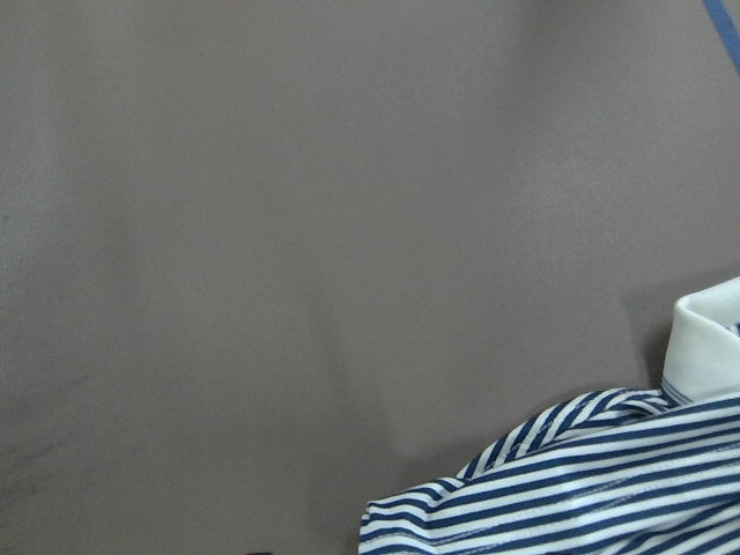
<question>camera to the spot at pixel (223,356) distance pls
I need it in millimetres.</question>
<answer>I'd estimate 244 millimetres.</answer>
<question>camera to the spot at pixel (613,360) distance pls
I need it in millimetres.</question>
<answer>I'd estimate 235 millimetres.</answer>
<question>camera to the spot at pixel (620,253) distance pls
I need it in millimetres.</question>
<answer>I'd estimate 250 millimetres.</answer>
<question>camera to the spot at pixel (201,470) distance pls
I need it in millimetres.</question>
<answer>I'd estimate 229 millimetres.</answer>
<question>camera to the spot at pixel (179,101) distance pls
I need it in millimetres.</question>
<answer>I'd estimate 287 millimetres.</answer>
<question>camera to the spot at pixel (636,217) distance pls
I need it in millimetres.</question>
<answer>I'd estimate 255 millimetres.</answer>
